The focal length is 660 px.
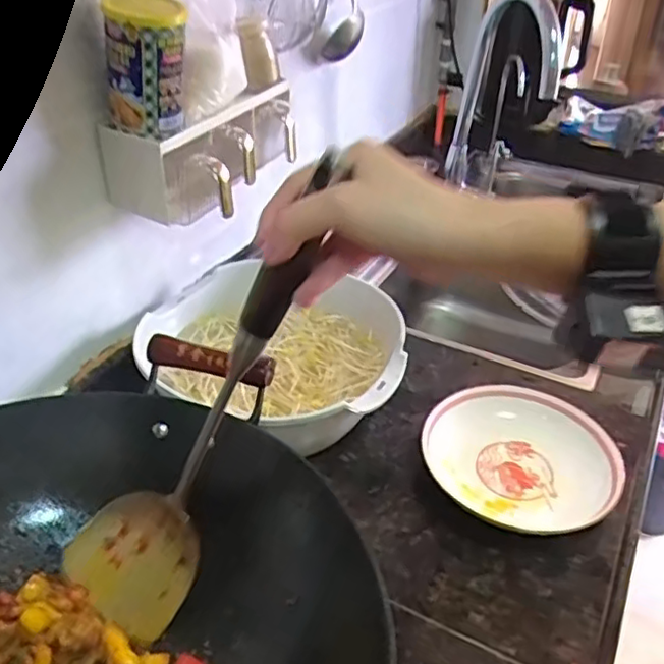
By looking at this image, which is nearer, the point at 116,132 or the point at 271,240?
the point at 271,240

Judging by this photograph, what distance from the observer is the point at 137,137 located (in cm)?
66.2

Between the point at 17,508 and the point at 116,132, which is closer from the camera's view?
the point at 17,508

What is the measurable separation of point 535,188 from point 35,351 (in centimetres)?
123.8

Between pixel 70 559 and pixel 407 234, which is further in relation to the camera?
pixel 70 559

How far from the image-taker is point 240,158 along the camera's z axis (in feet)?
2.47

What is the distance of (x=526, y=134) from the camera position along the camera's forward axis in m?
1.57

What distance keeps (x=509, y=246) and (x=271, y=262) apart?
126 millimetres

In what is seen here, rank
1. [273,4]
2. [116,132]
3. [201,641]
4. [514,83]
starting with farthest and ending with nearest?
[514,83], [273,4], [116,132], [201,641]

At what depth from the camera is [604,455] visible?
70.2 centimetres

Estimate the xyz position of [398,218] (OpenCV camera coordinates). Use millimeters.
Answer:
(33, -56, 327)

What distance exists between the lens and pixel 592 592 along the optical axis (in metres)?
0.60

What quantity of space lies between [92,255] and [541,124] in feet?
4.08

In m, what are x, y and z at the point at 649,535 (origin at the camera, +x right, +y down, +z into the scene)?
(0.774, 0.495, 1.606)

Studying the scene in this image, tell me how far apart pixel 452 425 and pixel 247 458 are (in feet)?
1.01

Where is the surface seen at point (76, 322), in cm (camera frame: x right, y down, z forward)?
(-28.0, -1.1, 72.2)

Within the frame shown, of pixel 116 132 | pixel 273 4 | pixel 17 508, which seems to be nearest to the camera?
pixel 17 508

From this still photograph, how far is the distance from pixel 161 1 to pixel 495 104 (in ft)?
3.40

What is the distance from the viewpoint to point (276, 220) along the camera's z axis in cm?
35.2

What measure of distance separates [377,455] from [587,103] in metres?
1.27

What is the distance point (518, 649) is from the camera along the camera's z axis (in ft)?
1.83

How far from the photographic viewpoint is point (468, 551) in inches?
25.09

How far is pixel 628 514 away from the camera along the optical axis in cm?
67.9
